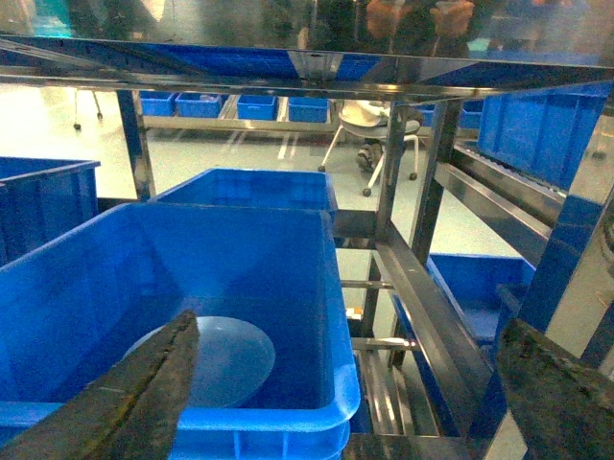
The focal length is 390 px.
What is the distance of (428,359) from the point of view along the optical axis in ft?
1.873

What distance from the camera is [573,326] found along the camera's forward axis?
27.8 cm

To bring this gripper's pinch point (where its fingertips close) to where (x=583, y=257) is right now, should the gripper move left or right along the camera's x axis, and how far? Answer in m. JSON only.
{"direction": "right", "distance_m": 0.169}

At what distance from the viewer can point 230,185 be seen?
41.21 inches

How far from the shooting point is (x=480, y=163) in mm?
807

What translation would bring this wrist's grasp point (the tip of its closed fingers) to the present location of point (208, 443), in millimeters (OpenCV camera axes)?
(-67, 92, 113)

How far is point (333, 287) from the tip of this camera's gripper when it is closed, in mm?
266

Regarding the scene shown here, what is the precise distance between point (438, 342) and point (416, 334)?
0.048 m

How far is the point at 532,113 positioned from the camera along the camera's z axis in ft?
2.629

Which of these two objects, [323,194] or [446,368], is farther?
[323,194]

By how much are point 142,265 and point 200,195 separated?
31.4 cm

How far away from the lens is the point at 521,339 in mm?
89

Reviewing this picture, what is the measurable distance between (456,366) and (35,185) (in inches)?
34.58

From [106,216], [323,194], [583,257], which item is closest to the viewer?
[583,257]

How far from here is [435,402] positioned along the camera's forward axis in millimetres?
535

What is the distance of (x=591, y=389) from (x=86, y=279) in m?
0.536

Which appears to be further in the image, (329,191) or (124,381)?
(329,191)

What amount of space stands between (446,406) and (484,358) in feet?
0.278

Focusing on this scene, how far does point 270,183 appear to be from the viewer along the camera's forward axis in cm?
105.3

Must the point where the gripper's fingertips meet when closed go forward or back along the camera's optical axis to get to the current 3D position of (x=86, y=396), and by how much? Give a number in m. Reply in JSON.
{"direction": "back", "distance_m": 0.031}

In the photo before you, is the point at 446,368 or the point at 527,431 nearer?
the point at 527,431

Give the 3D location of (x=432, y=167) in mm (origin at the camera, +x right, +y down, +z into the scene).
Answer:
(294, -176, 945)

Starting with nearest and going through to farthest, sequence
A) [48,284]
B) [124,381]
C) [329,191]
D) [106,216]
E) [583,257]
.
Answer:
[124,381], [583,257], [48,284], [106,216], [329,191]

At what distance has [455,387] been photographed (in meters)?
0.506

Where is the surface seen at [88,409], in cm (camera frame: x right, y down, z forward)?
(-3.9, 3.0, 6.6)

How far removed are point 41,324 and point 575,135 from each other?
0.841m

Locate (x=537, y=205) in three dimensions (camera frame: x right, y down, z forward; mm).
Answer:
(340, -50, 578)
